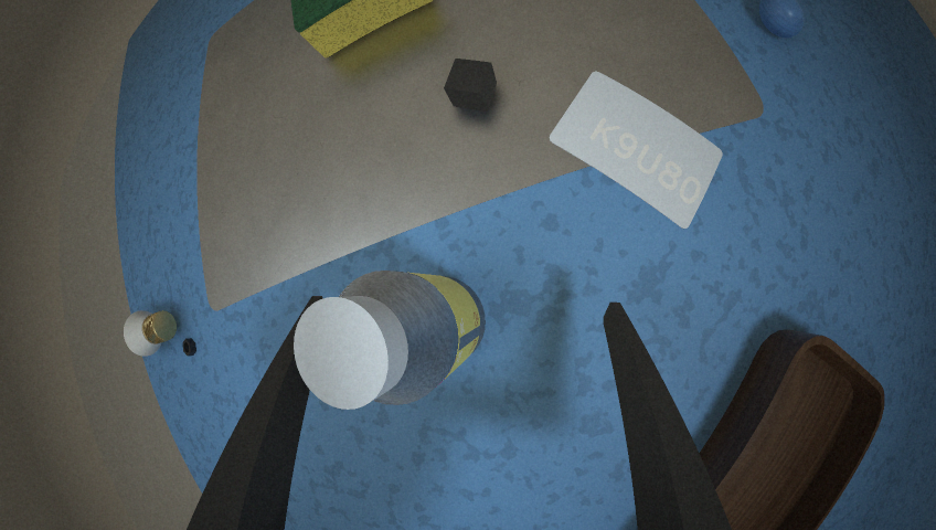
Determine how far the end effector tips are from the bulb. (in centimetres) 27.3cm
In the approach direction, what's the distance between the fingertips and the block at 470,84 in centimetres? 9.7cm
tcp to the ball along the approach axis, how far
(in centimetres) 12.1cm
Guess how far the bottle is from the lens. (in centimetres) 8.2cm
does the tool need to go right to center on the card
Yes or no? yes
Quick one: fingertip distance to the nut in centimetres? 24.8cm
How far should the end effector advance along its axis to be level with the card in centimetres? 7.7cm
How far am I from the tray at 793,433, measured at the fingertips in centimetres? 21.2cm
